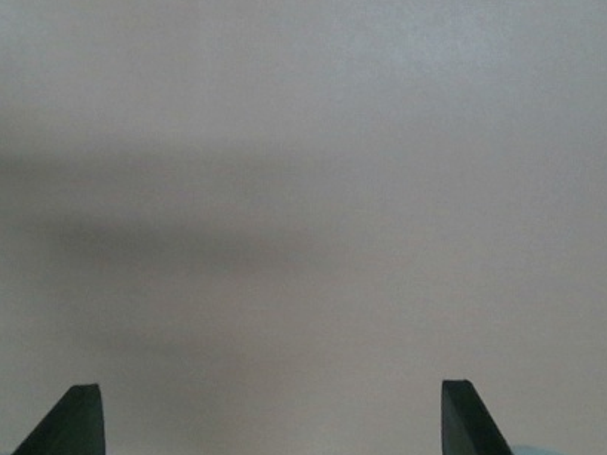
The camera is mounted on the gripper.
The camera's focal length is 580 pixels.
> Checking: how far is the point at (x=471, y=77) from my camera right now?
0.550 meters or so.
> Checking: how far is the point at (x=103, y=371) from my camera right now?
0.642 meters or so.
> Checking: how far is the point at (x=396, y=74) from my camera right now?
0.552 meters or so.
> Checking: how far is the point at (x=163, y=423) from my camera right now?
0.656 meters or so.
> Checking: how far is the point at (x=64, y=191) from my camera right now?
0.594 meters or so.
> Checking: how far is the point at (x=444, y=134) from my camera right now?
0.565 meters or so.
